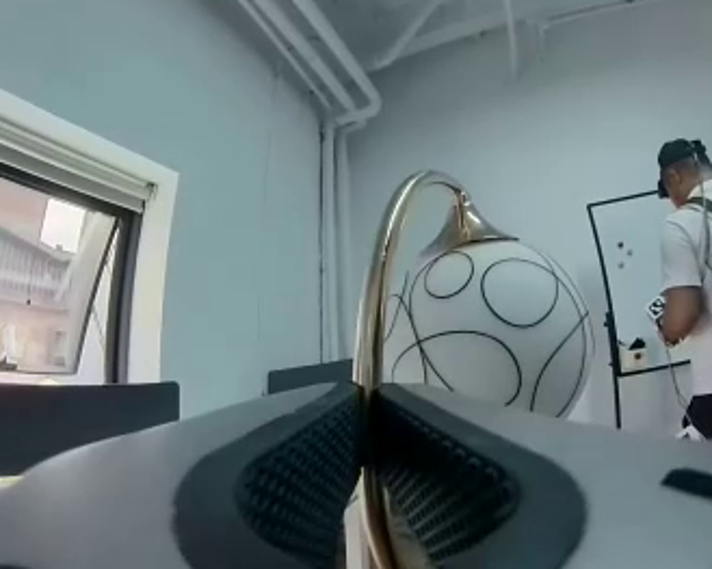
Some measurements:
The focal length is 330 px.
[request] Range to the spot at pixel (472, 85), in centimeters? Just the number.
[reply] 203.9
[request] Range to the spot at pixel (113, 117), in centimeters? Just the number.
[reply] 85.5
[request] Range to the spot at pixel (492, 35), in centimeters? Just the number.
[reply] 200.3
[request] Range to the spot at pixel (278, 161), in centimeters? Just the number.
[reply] 169.6
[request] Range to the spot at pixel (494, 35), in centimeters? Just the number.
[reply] 199.4
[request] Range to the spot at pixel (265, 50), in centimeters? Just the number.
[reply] 158.5
